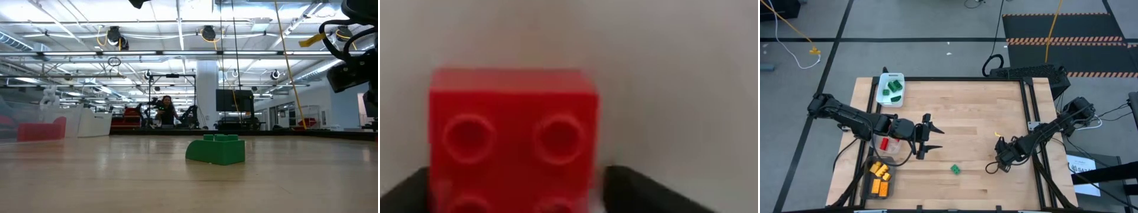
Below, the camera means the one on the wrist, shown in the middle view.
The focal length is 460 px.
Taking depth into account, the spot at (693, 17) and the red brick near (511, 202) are 5.1 cm apart.
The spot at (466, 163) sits 8.1 cm from the camera.
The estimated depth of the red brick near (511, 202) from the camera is 8.5 cm.
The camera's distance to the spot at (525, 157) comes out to 8.3 cm.
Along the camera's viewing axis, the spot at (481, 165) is 8.2 cm out.
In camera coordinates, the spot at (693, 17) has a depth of 9.8 cm.
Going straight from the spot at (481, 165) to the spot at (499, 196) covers 0.7 cm.
